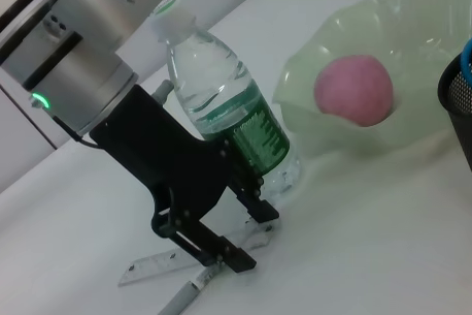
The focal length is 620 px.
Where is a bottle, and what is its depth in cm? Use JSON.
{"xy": [221, 98], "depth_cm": 47.0}
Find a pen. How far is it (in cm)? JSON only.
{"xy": [191, 289], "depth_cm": 47.5}
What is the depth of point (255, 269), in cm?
47.0
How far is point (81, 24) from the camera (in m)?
0.334
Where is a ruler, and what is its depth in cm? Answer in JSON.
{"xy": [253, 237], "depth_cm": 49.9}
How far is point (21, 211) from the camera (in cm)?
76.2
